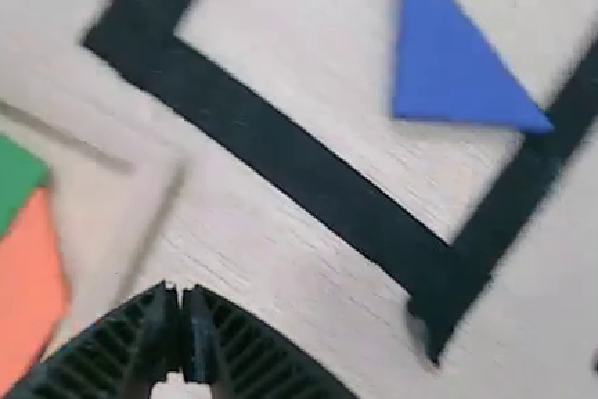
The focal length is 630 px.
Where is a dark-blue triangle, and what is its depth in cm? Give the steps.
Position in the image: (450, 43)
Edges: (390, 103), (483, 32)
Span in pixels = √((483 - 390)² + (103 - 32)²) = 117 px
Physical span ≈ 3.2 cm
Depth = focal length · physical span / span in pixels = 630 · 3.2 / 117 = 17.2 cm
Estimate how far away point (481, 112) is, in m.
0.180
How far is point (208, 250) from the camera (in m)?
0.184
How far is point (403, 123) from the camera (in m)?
0.186
